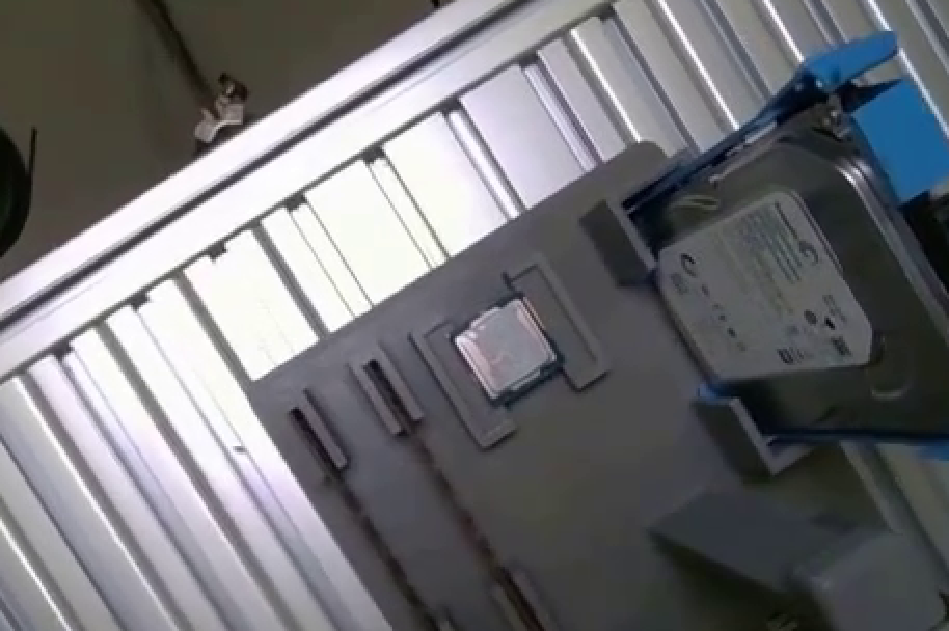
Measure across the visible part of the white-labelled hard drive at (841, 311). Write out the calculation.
Physical size ≈ 9.9 cm
Endpoints: (757, 142), (902, 432)
Size in the image = √((902 - 757)² + (432 - 142)²) = 324 px
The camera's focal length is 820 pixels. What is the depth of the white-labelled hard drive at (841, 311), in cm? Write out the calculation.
Depth = focal length × physical size / size in the image = 820 × 9.9 / 324 = 25.1 cm
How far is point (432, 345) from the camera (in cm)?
34.2
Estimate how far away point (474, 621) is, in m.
0.353
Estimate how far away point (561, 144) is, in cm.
35.5
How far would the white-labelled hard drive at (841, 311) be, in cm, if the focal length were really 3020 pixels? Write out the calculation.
Depth = focal length × physical size / size in the image = 3020 × 9.9 / 324 = 92.3 cm
